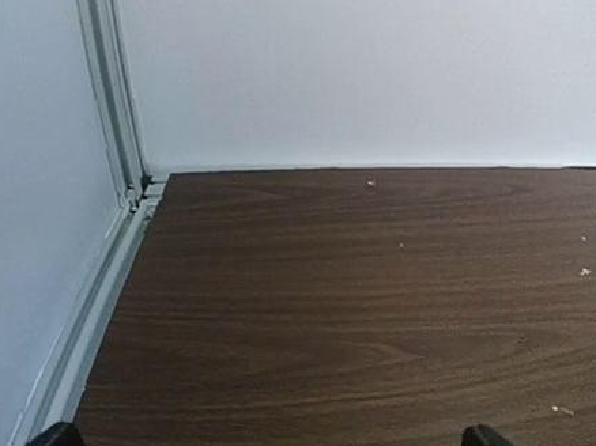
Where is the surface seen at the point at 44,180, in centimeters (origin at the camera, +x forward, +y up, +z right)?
(31.6, 3.3, -19.6)

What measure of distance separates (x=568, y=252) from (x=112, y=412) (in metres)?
0.36

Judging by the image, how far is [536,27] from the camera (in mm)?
415

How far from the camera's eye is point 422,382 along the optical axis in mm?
250

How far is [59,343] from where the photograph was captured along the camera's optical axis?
285mm

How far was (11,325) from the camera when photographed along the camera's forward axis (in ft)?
0.83

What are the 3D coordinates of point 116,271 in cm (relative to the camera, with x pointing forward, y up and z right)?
(33.9, -3.8, -14.2)

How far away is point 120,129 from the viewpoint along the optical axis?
1.476 ft

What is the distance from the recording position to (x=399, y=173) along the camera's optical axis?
0.46 meters

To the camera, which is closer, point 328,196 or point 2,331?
point 2,331

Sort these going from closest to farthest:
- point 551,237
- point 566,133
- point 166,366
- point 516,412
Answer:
point 516,412, point 166,366, point 551,237, point 566,133

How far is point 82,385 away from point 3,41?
238mm

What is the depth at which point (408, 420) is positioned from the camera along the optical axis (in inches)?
8.98

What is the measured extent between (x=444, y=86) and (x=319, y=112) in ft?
0.45

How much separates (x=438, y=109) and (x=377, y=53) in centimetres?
9.1

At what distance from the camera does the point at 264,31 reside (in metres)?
0.42

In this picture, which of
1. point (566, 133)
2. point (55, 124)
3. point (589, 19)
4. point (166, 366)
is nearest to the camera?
point (166, 366)

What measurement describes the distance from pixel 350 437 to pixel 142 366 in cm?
13.2

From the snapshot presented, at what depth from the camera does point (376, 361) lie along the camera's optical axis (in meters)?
0.27

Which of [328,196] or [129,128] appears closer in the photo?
[328,196]

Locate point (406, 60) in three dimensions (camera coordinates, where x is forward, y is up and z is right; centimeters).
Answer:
(43.9, 16.5, 11.2)

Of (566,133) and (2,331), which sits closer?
(2,331)

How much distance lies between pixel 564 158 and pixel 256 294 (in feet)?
1.38
